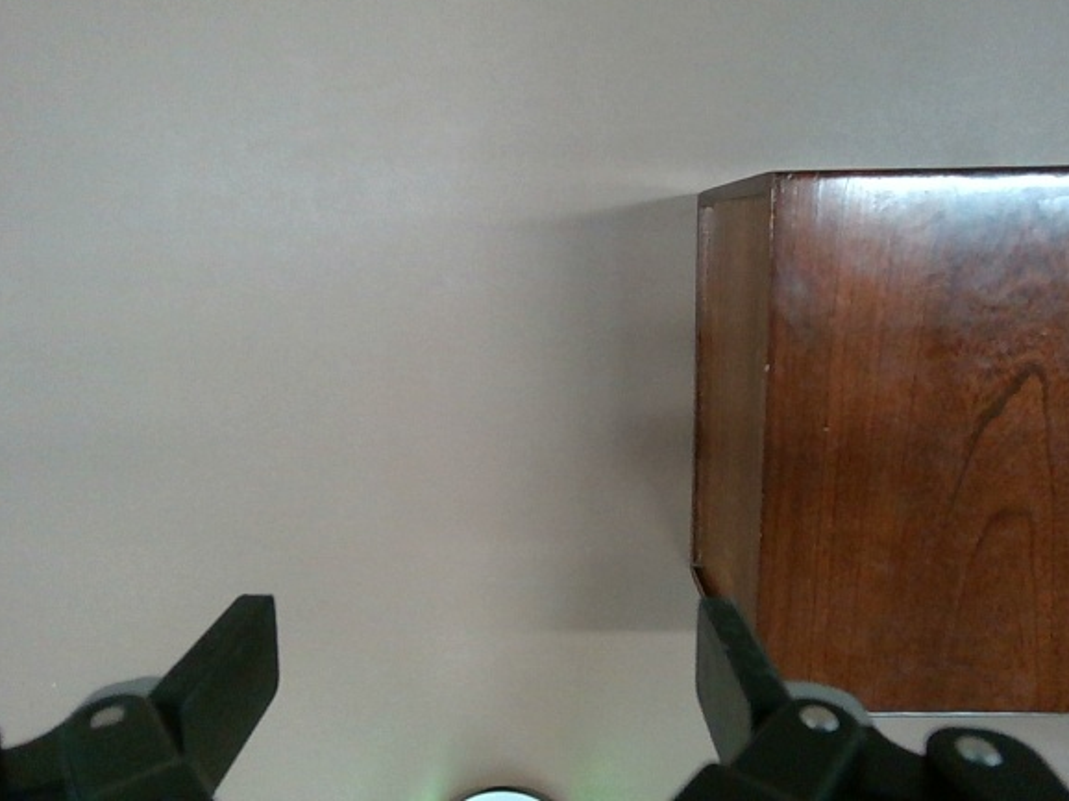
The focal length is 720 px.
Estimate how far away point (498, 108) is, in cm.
60.8
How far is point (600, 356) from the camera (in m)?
0.641
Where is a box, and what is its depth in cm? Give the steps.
Pixel: (934, 433)
Edges: (903, 171), (903, 709)
Size in the image = 709 - 171 = 538 px
Actual size ≈ 33.8 cm
Distance from the camera = focal length · actual size / size in the image = 720 · 33.8 / 538 = 45.2 cm
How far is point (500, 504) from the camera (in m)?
0.668
